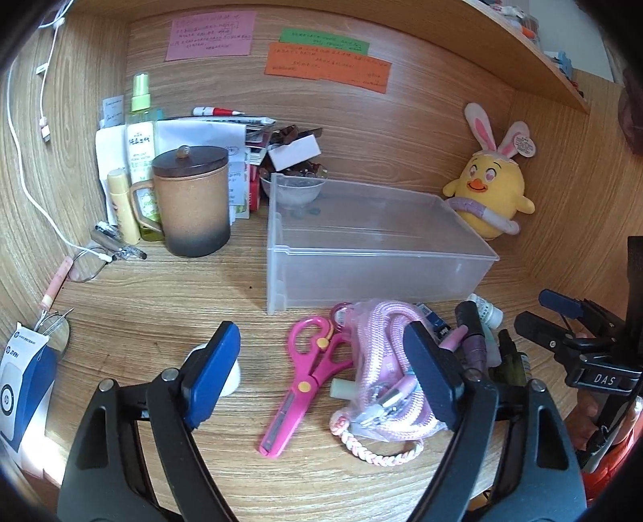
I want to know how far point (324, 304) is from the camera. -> 238 millimetres
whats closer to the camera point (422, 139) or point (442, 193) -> point (422, 139)
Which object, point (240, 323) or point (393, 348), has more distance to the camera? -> point (240, 323)
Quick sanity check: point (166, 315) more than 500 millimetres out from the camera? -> no
